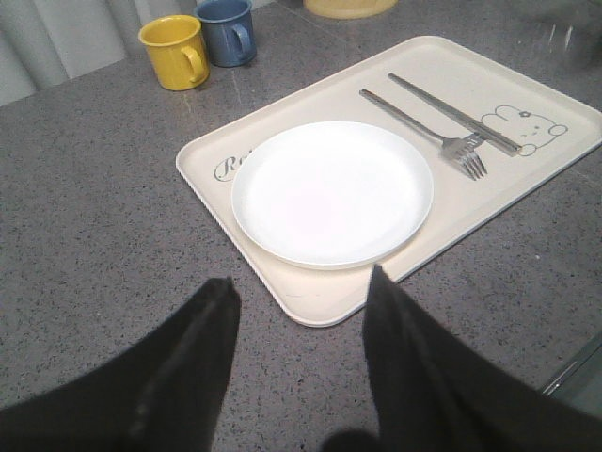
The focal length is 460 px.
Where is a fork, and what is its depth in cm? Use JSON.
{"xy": [458, 151], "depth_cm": 45.8}
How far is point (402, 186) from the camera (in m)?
0.428
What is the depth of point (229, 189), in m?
0.457
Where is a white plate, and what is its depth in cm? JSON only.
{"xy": [329, 195], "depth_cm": 43.2}
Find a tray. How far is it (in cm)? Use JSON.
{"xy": [559, 129], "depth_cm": 46.9}
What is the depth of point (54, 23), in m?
0.593
